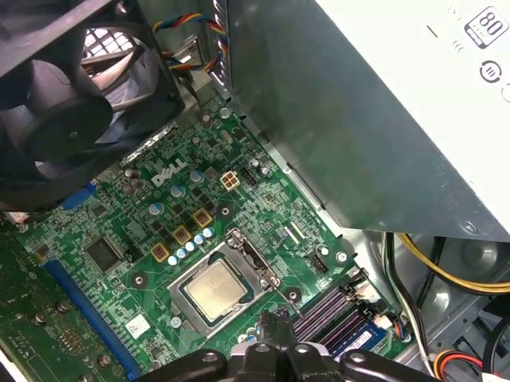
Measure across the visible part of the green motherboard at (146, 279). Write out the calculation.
Physical span ≈ 18.0 cm
Endpoints: (22, 368), (288, 179)
Span in the image = √((288 - 22)² + (368 - 179)²) = 326 px
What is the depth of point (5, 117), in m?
0.106
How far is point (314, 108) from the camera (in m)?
0.135
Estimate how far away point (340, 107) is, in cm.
11.6
